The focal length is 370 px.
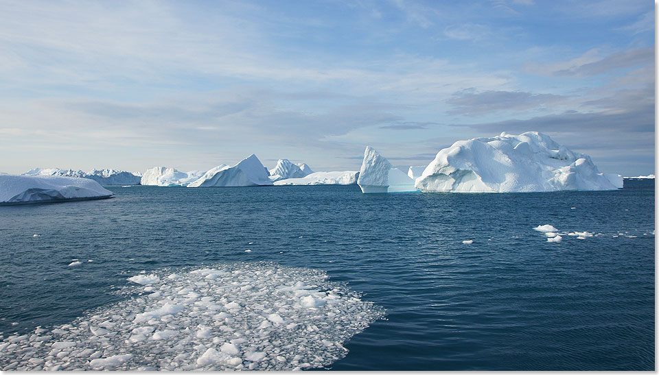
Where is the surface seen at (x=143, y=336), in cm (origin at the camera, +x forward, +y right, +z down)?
(673, -337, 270)

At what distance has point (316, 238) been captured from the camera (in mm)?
18234

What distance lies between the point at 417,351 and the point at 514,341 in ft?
6.09

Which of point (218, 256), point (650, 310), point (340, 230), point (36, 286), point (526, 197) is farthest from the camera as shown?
point (526, 197)

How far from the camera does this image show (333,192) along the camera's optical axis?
74.7m

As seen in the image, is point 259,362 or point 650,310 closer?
point 259,362

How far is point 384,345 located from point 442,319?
5.89 feet

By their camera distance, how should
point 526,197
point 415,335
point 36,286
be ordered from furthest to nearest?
1. point 526,197
2. point 36,286
3. point 415,335

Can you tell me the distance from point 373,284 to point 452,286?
2116 millimetres

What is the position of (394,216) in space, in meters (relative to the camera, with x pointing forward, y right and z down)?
(27.53, 4.82, 2.19)

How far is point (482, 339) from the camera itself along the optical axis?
6.63 metres

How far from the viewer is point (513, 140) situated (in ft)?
171

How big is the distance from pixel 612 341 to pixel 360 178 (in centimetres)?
4747

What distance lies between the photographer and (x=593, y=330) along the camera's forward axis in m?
7.09

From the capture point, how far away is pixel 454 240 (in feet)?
56.5

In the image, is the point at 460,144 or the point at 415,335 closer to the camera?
the point at 415,335

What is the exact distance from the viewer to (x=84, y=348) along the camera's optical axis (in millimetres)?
6312

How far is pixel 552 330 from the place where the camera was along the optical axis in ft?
23.1

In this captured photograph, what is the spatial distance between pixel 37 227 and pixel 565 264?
28070 mm

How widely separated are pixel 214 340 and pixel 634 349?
7240 mm

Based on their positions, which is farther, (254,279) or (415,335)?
(254,279)

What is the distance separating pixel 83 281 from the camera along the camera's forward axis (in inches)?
420

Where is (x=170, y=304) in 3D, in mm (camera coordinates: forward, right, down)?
(8477, -3635, 2669)
